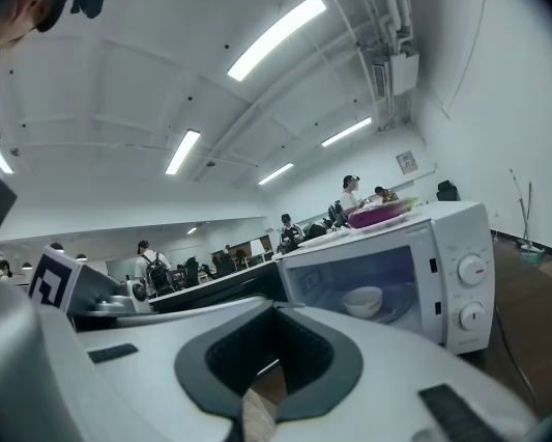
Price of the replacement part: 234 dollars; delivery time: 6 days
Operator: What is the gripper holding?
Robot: Nothing
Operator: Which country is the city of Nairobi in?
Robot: Kenya
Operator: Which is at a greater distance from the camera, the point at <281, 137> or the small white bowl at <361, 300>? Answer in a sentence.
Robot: Of the point at <281, 137> and the small white bowl at <361, 300>, the more distant from the viewpoint is the point at <281, 137>.
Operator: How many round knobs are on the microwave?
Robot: There are two round knobs.
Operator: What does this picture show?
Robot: A wrist or gripper camera's view of a white microwave with its door open in a large white room, with people in the background.
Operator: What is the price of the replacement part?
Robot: 234 dollars
